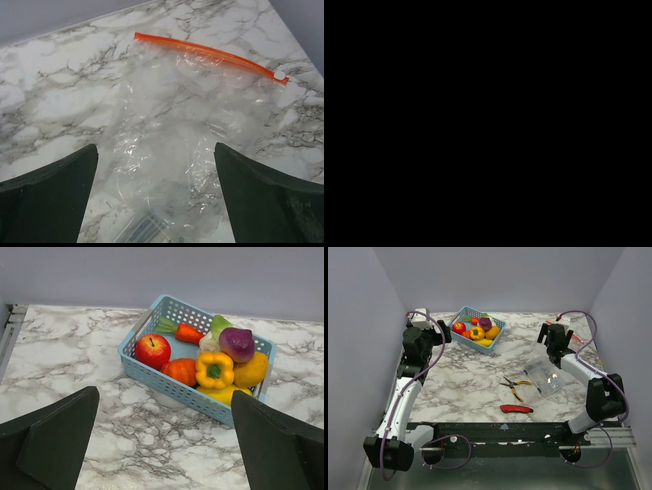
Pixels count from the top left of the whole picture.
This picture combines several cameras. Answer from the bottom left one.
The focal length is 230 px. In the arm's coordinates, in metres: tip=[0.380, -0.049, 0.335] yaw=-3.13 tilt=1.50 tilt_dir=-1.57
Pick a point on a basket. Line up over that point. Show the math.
Basket: at (176, 391)
Spot straight below the gripper: (139, 480)
Error right in the picture ≈ 0.059 m
Error up in the picture ≈ 0.155 m
Picture right, in the arm's axes = (cos(yaw), sin(yaw)) = (cos(-3.13), sin(-3.13)) = (-1.000, -0.012)
Picture up, in the arm's axes = (-sin(yaw), cos(yaw)) = (0.012, -1.000)
Move = error right * picture right + error up * picture up = 0.059 * (-1.000, -0.012) + 0.155 * (0.012, -1.000) = (-0.057, -0.156) m
New position = tip + move = (0.380, -0.049) + (-0.057, -0.156) = (0.323, -0.205) m
Distance to move = sqrt((-0.057)^2 + (-0.156)^2) = 0.166 m
Lined up before the move (within 0.02 m)? 0.166 >= 0.02, so no
